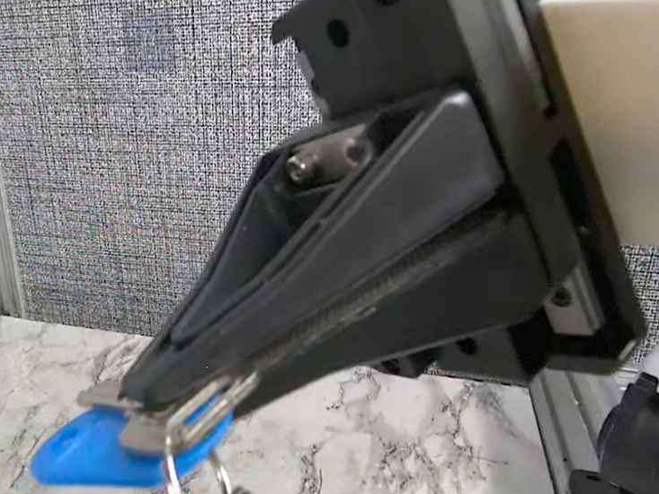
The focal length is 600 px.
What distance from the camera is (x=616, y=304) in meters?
0.153

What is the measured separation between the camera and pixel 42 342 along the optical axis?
740 millimetres

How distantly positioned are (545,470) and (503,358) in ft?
1.639

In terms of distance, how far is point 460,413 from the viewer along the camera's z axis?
0.676 m

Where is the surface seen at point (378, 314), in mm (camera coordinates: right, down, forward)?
(8, 12, 120)

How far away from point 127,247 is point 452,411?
1.518 ft

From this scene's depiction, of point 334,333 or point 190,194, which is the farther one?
point 190,194

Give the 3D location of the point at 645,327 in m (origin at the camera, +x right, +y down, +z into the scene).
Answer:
(0.069, 0.018, 0.156)

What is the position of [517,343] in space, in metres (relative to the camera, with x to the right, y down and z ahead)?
(0.043, 0.023, 0.160)

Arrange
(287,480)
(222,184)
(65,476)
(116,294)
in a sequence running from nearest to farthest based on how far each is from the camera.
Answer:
(65,476)
(287,480)
(222,184)
(116,294)

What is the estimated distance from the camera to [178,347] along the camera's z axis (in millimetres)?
116

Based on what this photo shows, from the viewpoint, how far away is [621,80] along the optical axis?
0.126 metres

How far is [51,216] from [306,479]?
518 millimetres

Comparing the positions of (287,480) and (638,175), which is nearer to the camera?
(638,175)

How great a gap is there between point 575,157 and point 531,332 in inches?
1.71

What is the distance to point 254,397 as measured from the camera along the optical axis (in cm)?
11.2

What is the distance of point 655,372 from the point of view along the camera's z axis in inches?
17.62

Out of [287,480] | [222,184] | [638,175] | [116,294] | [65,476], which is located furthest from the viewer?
[116,294]

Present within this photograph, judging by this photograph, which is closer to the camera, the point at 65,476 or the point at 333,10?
the point at 65,476

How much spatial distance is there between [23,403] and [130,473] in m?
0.627

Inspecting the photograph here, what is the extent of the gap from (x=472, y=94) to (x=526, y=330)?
0.063 meters

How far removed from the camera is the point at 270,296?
0.112 m

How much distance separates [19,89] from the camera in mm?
763
